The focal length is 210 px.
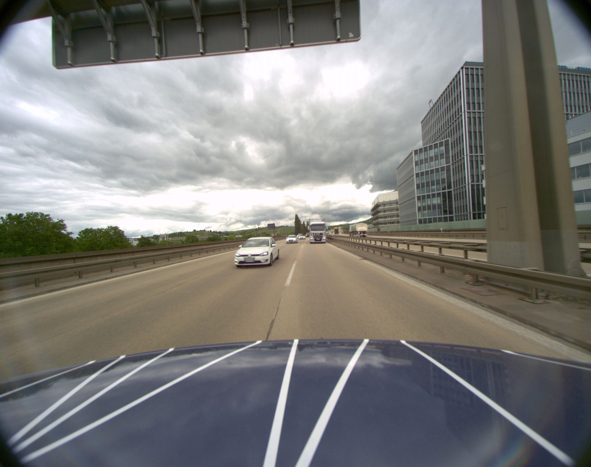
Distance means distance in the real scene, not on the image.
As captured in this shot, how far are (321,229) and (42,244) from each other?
76797mm

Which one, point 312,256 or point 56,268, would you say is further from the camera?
point 312,256

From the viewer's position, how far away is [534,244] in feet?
13.4

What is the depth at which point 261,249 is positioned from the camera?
412 inches

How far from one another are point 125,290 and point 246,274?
13.3 feet

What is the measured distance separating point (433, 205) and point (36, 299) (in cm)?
8771

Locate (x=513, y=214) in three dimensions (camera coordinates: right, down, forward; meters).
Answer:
(4.50, -0.44, 4.31)

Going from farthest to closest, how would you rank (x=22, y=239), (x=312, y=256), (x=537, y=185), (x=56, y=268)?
(x=22, y=239), (x=312, y=256), (x=56, y=268), (x=537, y=185)

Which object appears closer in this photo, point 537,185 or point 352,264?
point 537,185

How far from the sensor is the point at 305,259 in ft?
43.0

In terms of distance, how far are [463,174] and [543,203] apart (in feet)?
247

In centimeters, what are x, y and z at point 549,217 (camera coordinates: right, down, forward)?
(515, -38, 423)

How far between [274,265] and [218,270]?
2853 millimetres

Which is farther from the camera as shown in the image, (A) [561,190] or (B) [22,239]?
(B) [22,239]

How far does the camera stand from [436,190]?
71713mm

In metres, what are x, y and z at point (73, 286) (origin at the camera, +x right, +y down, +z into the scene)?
(-8.17, 1.84, 7.58)

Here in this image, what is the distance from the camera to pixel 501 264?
4668mm

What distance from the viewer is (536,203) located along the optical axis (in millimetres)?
4083

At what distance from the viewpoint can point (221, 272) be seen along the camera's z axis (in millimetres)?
9640

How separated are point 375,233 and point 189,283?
58.4 m

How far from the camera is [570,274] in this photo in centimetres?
398

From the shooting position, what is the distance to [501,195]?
14.9ft

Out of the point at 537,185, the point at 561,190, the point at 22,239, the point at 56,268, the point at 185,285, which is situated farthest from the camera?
the point at 22,239
